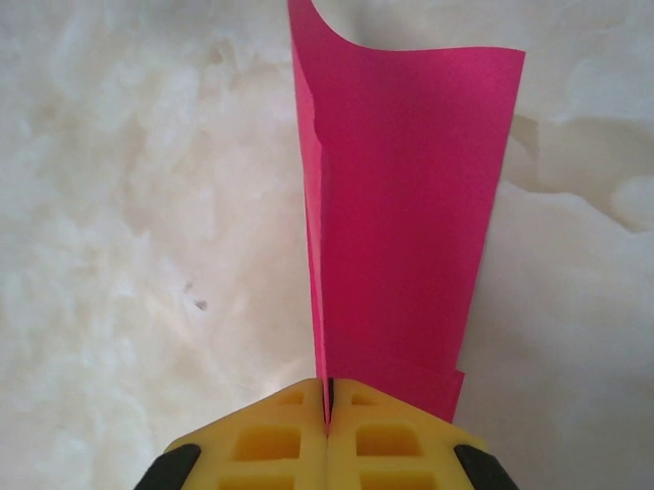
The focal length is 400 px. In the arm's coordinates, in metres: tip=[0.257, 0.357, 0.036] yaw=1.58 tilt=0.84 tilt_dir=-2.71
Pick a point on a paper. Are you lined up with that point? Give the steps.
Paper: at (405, 128)
Spot straight below the gripper: (366, 395)
Offset right in the image ≈ 0.018 m
Offset up in the image ≈ 0.081 m
Image right, in the arm's axes = (cos(yaw), sin(yaw)) = (cos(1.58), sin(1.58)) = (-0.009, 1.000)
Image up, in the arm's axes = (-sin(yaw), cos(yaw)) = (-1.000, -0.009)
Move = offset right · image right + offset up · image up = 0.018 · (-0.009, 1.000) + 0.081 · (-1.000, -0.009) = (-0.081, 0.017) m
Target = tip + move = (0.257, 0.357) + (-0.081, 0.017) = (0.176, 0.374) m
Length of the move = √((-0.081)² + 0.017²) = 0.083 m
Lined up (within 0.02 m)? 0.083 ≥ 0.02, so no
